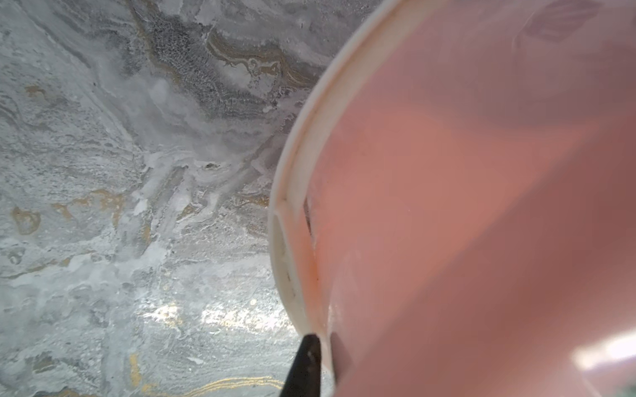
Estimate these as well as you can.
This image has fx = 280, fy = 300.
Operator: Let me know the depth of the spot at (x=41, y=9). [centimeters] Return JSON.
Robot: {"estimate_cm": 17.2}
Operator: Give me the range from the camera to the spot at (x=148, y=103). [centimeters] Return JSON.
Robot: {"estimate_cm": 19.0}
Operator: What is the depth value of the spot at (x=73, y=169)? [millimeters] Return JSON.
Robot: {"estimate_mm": 184}
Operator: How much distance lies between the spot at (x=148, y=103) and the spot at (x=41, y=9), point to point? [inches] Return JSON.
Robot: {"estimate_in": 2.7}
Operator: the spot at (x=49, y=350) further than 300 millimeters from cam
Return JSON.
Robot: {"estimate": false}
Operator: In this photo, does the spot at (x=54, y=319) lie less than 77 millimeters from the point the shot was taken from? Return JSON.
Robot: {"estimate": false}
